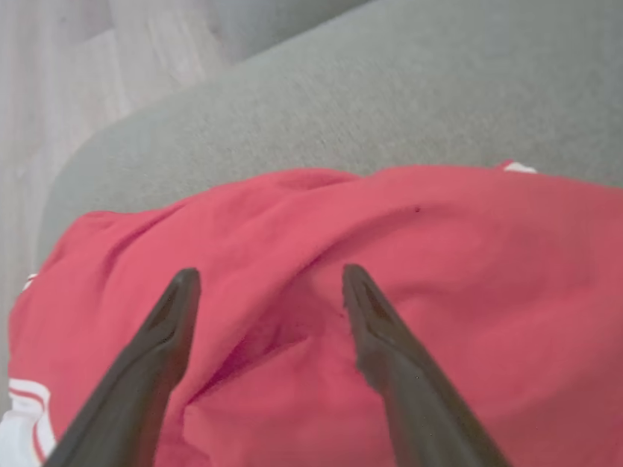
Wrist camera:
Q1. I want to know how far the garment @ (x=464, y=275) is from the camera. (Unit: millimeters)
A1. The garment @ (x=464, y=275) sits about 121 mm away.

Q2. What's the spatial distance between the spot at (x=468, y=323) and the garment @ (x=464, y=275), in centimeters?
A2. The distance is about 1.6 cm.

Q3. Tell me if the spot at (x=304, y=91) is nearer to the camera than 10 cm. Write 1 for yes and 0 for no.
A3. 0

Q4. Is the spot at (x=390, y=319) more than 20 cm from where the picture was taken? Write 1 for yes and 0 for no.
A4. 0

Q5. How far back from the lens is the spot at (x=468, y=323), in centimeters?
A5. About 12.2 cm from the camera.

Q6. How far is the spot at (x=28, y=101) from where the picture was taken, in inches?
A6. It's roughly 32.9 in from the lens.

